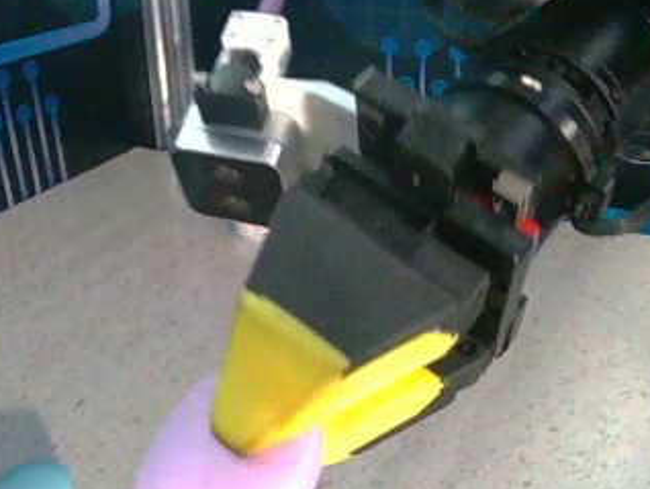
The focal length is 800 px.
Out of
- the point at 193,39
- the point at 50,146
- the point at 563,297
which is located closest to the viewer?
the point at 563,297

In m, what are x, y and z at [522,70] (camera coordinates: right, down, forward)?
(0.062, -0.055, 0.251)

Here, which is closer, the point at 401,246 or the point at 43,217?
the point at 401,246

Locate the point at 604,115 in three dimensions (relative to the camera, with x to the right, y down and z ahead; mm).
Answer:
(88, -41, 251)

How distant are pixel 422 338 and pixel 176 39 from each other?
780 mm

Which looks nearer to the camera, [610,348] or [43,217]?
[610,348]

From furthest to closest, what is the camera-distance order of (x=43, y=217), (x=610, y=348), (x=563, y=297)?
(x=43, y=217), (x=563, y=297), (x=610, y=348)

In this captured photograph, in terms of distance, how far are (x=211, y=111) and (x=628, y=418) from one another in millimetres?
335

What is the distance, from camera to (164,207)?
0.77 m

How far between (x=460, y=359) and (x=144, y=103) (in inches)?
29.54

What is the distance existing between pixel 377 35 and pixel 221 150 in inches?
22.84

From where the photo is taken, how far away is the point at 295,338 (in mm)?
193

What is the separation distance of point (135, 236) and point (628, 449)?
17.57 inches

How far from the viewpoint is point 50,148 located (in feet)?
2.66

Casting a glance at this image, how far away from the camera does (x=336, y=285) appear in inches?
7.81

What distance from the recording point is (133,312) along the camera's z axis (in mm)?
596

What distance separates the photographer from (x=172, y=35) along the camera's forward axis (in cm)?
90.4

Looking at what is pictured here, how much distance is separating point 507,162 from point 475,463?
0.27 metres

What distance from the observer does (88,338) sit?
563 millimetres

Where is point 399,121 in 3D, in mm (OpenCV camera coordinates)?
(20, -34, 216)

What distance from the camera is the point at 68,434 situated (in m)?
0.47

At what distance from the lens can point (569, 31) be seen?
25.6 centimetres

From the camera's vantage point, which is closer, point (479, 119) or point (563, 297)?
point (479, 119)
